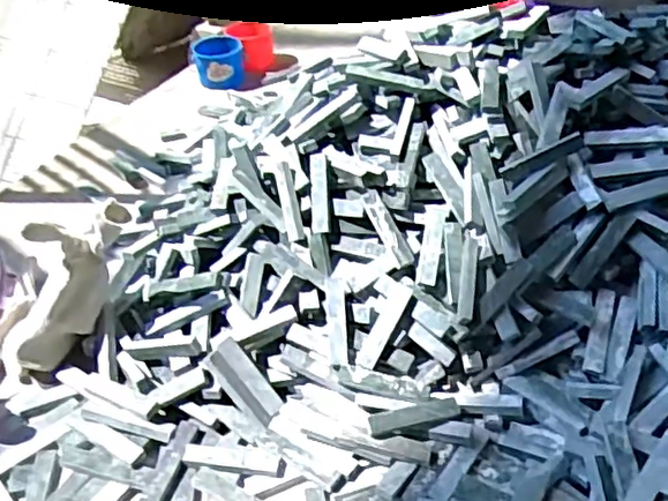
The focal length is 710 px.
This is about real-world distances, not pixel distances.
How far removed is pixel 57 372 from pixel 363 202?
0.245 m

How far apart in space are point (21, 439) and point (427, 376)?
10.50 inches

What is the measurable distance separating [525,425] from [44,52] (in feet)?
3.349

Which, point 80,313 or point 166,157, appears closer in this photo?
point 80,313

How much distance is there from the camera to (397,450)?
0.442 metres

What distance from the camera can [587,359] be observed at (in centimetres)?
47.4

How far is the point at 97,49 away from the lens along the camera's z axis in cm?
122.0

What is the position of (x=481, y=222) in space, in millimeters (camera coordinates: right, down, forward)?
(107, -20, 508)

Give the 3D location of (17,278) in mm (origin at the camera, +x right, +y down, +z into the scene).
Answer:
(-243, 22, 557)

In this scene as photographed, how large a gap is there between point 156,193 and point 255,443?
306mm

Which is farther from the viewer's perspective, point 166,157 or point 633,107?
point 166,157

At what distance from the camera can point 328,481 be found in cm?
44.0

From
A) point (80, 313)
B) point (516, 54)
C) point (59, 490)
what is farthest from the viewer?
point (516, 54)

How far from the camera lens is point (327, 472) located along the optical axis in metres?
0.443

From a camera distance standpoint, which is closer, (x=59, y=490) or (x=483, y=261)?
(x=59, y=490)

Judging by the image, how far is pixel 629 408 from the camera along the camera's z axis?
0.427 m

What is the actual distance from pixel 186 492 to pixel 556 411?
0.792 ft

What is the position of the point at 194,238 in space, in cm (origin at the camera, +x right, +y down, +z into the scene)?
(-10.8, -0.9, 55.5)

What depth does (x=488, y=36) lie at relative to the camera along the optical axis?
22.20 inches

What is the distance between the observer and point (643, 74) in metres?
0.525

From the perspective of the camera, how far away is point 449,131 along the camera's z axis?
0.533 m

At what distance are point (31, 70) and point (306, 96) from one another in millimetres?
765

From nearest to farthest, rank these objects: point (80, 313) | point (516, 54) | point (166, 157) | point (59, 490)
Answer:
point (59, 490)
point (80, 313)
point (516, 54)
point (166, 157)
